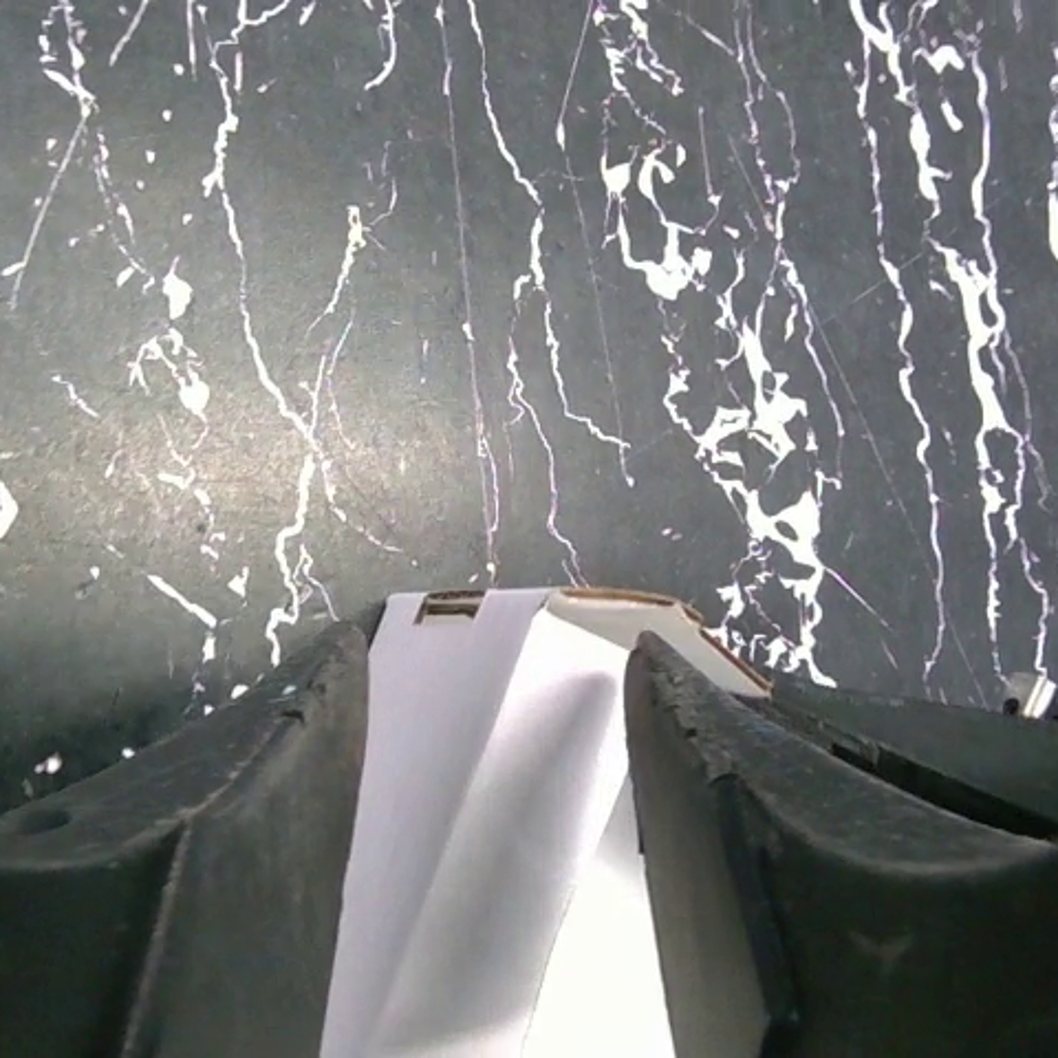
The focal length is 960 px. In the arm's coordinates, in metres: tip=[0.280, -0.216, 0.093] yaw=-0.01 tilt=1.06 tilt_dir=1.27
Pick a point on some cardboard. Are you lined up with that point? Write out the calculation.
Cardboard: at (494, 935)
Going straight down, the gripper lands at: (339, 649)
Error right in the picture ~ 0.001 m
Error up in the picture ~ -0.043 m
Picture right, in the arm's axes = (cos(yaw), sin(yaw)) = (cos(-0.01), sin(-0.01)) = (1.000, -0.010)
Picture up, in the arm's axes = (-sin(yaw), cos(yaw)) = (0.010, 1.000)
Move = error right * picture right + error up * picture up = 0.001 * (1.000, -0.010) + (-0.043) * (0.010, 1.000) = (0.001, -0.043) m
New position = tip + move = (0.280, -0.216) + (0.001, -0.043) = (0.281, -0.259) m
Length of the move = sqrt(0.001**2 + (-0.043)**2) = 0.043 m
Lined up (within 0.02 m)? 0.043 >= 0.02, so no
